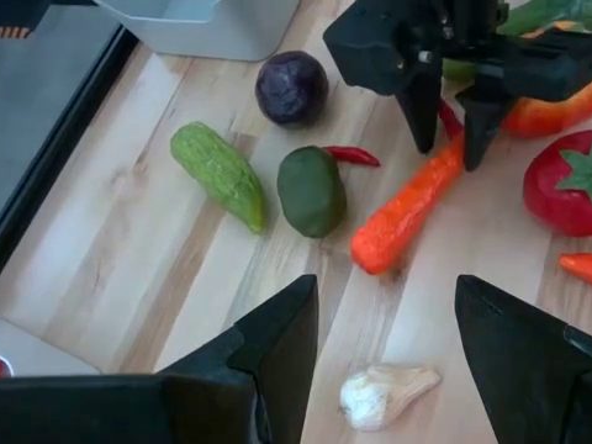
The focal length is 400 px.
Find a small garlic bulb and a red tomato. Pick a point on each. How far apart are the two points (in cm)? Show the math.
Small garlic bulb: at (380, 389), depth: about 24.2 cm
Red tomato: at (586, 204), depth: about 22.8 cm
Difference in the image plane: about 16.2 cm
Depth difference = 24.2 - 22.8 = 1.4 cm
Distance = sqrt(difference in the image plane^2 + depth difference^2) = sqrt(16.2^2 + 1.4^2) = 16.3 cm
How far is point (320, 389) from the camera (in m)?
0.285
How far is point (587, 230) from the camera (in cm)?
24.4
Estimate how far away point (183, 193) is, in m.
0.382
